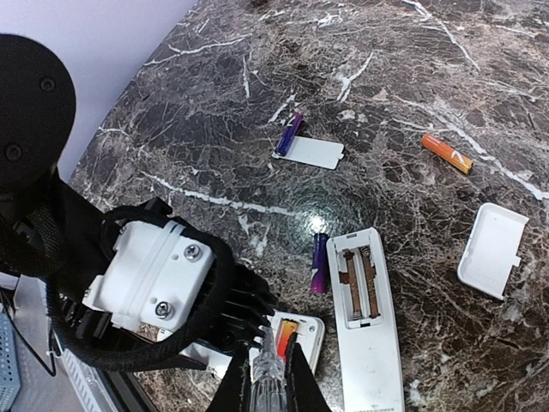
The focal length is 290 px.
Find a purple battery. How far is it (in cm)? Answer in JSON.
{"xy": [319, 278], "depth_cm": 19.2}
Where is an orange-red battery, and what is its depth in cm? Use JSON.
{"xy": [449, 154], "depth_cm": 17.7}
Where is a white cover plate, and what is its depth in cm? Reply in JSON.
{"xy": [489, 257], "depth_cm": 14.7}
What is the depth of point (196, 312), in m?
0.092
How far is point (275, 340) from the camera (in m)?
0.189
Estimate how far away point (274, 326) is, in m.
0.192
